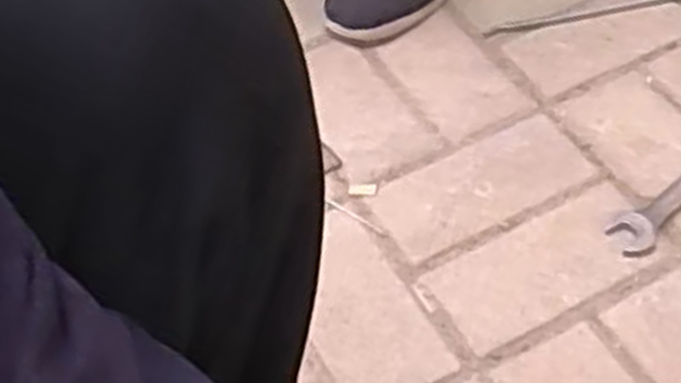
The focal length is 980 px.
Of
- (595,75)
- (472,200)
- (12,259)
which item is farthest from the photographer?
(595,75)

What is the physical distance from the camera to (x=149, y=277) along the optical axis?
31.3cm

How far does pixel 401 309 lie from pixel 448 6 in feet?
1.268

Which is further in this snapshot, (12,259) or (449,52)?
(449,52)

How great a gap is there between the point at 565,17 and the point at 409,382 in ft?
1.480

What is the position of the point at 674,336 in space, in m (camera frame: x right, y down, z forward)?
(0.253, 0.110, 0.743)

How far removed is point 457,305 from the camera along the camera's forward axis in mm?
786

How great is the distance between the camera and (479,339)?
760mm

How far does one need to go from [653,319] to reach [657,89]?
10.51 inches

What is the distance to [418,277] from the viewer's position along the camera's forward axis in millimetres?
810

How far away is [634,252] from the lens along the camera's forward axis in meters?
0.793

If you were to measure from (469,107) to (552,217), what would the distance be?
15.6cm

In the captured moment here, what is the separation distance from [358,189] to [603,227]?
0.710 feet

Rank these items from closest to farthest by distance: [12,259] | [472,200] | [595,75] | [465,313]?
[12,259]
[465,313]
[472,200]
[595,75]

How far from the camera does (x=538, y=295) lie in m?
0.782

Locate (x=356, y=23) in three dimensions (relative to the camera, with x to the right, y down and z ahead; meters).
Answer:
(0.017, -0.174, 1.013)

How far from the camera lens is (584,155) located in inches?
34.42

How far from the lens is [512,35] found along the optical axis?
3.258 feet

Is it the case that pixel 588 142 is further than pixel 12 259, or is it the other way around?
pixel 588 142

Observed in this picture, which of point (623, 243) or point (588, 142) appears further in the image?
point (588, 142)

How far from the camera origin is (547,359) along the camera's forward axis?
74.3cm

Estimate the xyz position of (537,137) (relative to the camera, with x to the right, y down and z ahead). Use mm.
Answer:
(182, -49, 901)

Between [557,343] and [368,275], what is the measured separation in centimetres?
16.2
